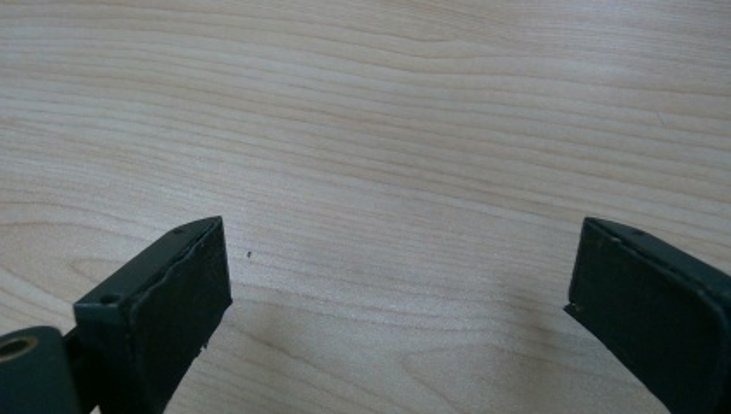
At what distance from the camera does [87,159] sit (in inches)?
5.37

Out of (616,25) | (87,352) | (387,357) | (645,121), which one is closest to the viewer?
(87,352)

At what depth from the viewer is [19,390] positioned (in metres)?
0.05

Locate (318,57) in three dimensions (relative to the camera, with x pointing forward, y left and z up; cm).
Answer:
(15.6, 2.0, 6.2)

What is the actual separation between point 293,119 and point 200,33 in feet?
0.22

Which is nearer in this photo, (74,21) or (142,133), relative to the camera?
(142,133)

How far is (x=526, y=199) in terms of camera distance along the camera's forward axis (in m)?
0.12

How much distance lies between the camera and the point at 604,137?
13.3 cm

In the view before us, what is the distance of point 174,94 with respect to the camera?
150mm

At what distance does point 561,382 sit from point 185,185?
13.0cm

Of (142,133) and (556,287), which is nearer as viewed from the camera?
(556,287)

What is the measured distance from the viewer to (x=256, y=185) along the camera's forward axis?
0.424 ft

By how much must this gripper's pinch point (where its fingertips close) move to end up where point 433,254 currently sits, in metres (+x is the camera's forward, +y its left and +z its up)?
(0.003, -0.012, -0.008)

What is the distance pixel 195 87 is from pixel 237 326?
0.10 m

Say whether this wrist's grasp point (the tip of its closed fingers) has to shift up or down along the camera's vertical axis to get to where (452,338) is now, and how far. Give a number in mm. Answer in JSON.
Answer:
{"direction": "down", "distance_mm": 30}

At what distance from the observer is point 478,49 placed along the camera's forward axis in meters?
0.16

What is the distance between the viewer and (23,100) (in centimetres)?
15.1

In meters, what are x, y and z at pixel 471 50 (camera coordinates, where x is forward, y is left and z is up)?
(0.155, -0.044, 0.065)

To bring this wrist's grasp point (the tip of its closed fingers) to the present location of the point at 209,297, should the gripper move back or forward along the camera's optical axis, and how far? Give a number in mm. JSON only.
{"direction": "back", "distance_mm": 34}

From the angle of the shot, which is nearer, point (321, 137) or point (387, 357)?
point (387, 357)

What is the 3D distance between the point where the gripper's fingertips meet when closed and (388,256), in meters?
0.01

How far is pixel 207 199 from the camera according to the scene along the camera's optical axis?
12.7cm

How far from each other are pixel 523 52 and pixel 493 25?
0.065 ft

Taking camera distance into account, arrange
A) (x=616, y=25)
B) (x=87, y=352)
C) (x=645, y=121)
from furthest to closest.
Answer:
(x=616, y=25) → (x=645, y=121) → (x=87, y=352)

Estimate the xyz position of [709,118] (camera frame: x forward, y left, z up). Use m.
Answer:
(0.135, -0.125, 0.032)
